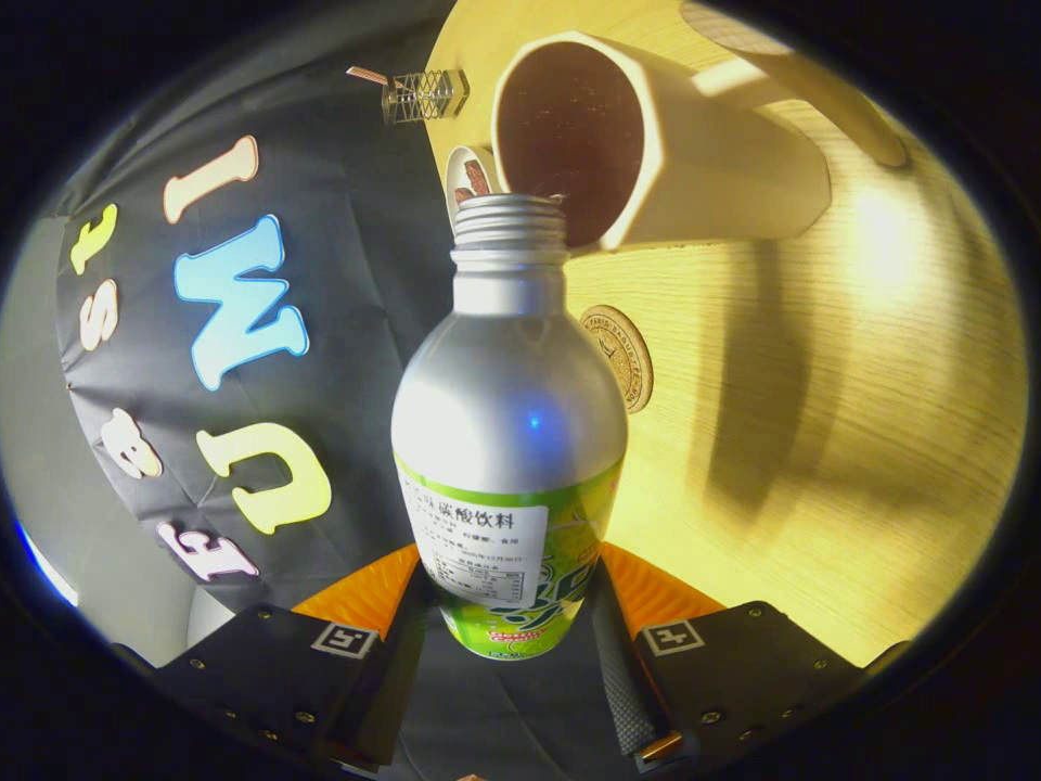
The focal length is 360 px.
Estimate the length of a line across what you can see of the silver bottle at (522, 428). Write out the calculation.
Actual span ≈ 5.9 cm
Edges: (396, 399), (625, 453)
Span in the image = √((625 − 396)² + (453 − 399)²) = 235 px
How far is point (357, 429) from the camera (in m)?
0.687
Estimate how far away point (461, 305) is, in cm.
8.3
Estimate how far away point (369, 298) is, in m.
0.622
